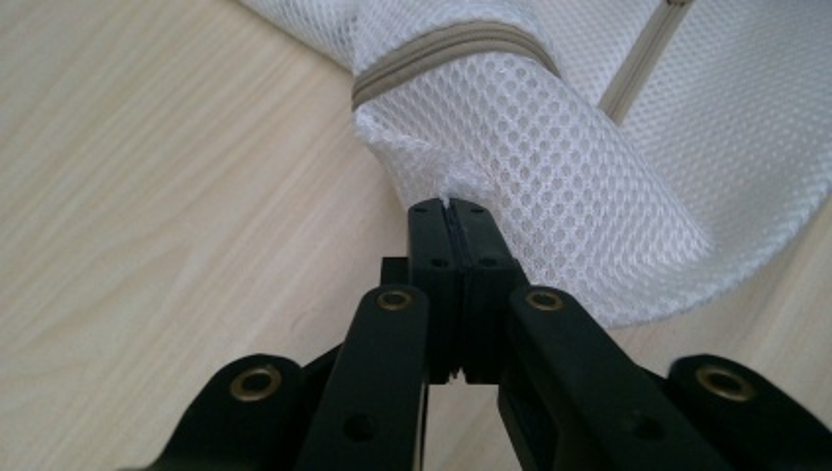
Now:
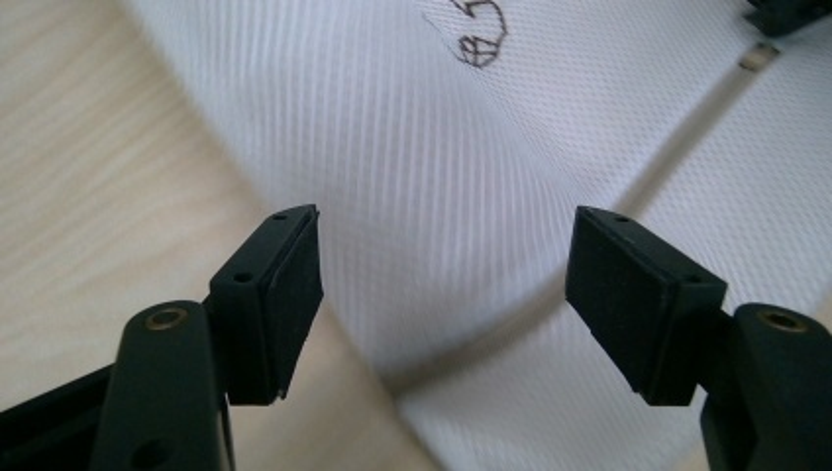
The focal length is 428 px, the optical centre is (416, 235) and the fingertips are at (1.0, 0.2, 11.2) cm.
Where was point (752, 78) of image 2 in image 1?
[682, 10]
